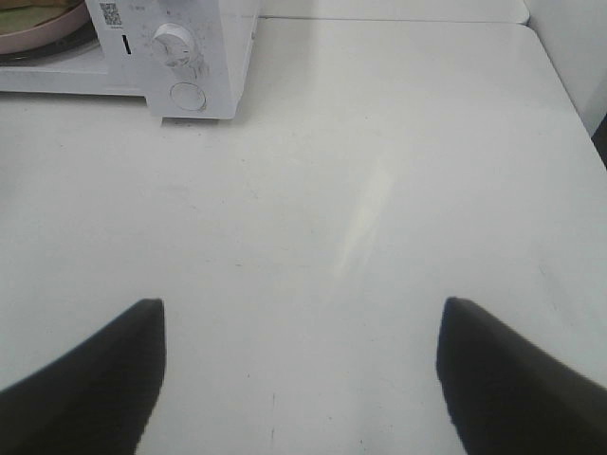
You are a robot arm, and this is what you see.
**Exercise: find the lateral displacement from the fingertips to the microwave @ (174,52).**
To line the gripper up with the microwave @ (174,52), it needs to move 11.2 centimeters to the left.

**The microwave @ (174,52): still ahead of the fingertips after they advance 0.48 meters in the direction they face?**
No

